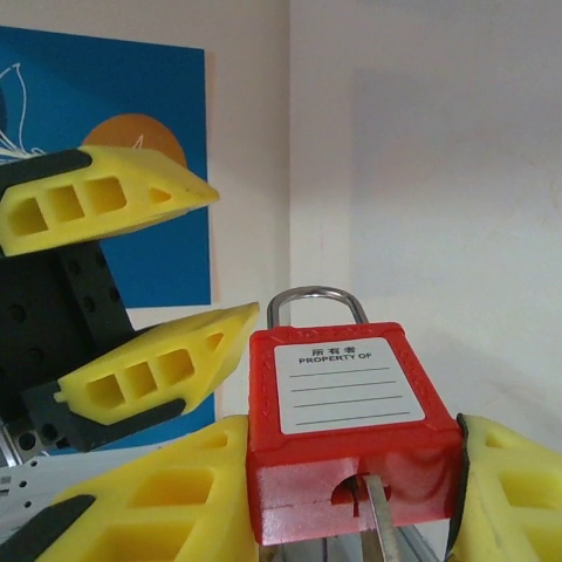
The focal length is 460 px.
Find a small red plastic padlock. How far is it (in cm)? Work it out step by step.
Position in the image: (347, 406)
Edge pixels: (250, 421), (437, 394)
Apparent span = sqrt((437 - 250)^2 + (421 - 394)^2) = 189 px
Physical span: about 3.5 cm
Distance = focal length * physical span / apparent span = 460 * 3.5 / 189 = 8.5 cm
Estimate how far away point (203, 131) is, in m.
0.736
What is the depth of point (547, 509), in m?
0.061
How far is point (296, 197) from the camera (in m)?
0.705
